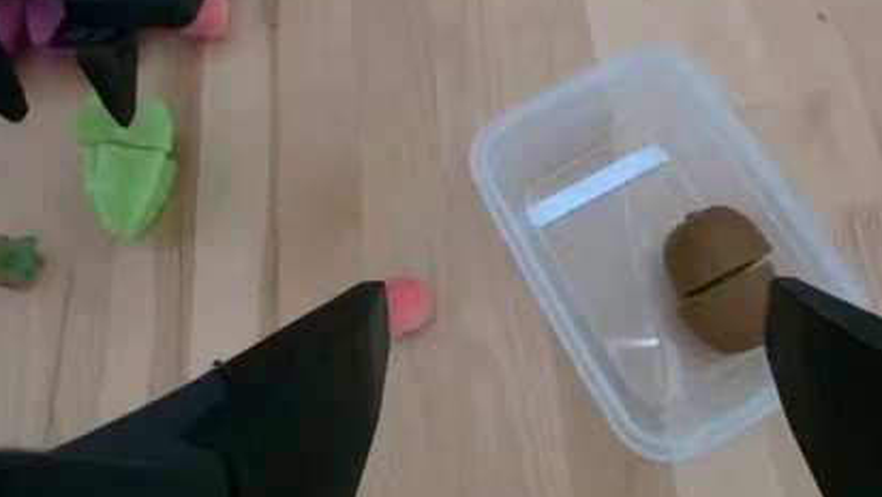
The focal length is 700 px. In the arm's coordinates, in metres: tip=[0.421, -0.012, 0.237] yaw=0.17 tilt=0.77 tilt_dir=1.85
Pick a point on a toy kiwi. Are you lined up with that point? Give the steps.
Toy kiwi: pixel (716, 249)
Spot straight below the gripper: (580, 427)
Gap right in the image ≈ 0.063 m
Gap up in the image ≈ 0.071 m
Image right, in the arm's axes = (cos(yaw), sin(yaw)) = (cos(0.17), sin(0.17)) = (0.986, 0.169)
Image up, in the arm's axes = (-sin(yaw), cos(yaw)) = (-0.169, 0.986)
Move = gap right * image right + gap up * image up = 0.063 * (0.986, 0.169) + 0.071 * (-0.169, 0.986) = (0.050, 0.081) m
Goal = tip + move = (0.421, -0.012) + (0.050, 0.081) = (0.471, 0.069) m
Distance to move = sqrt(0.050^2 + 0.081^2) = 0.095 m
Lined up (within 0.02 m)? 0.095 >= 0.02, so no
